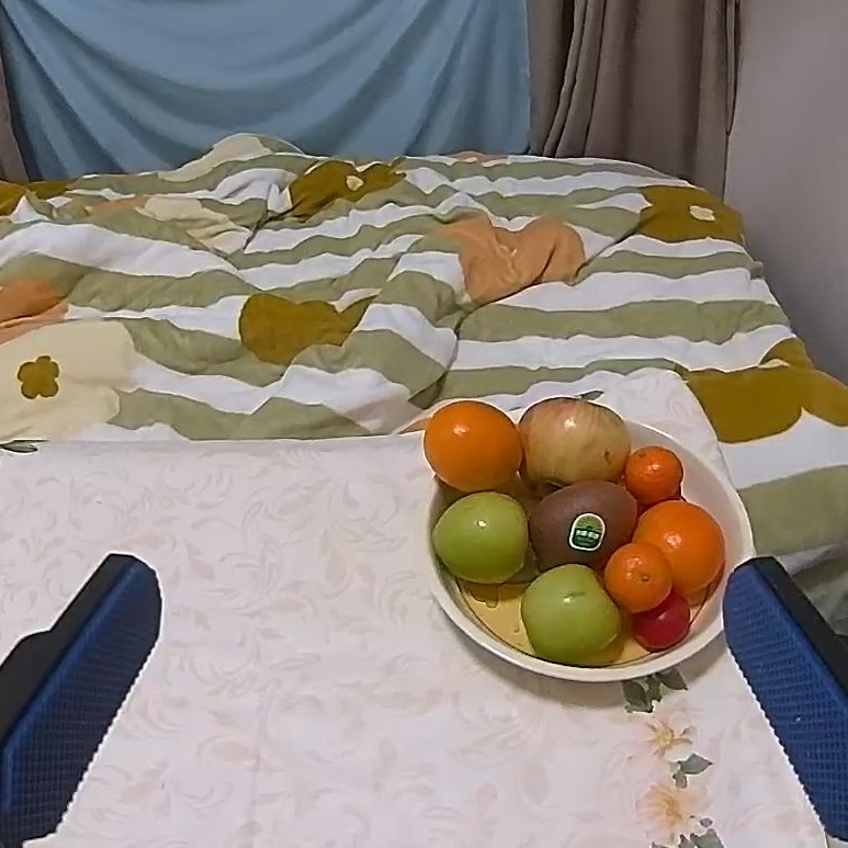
- Where would you grab the kiwi, its left or right side, to pull it in toward the middle of the image?
(1) right
(2) left
- 2
- If you faced the camera, which of your ears, right or left, would be nearer to the kiwi?
(1) right
(2) left
- 2
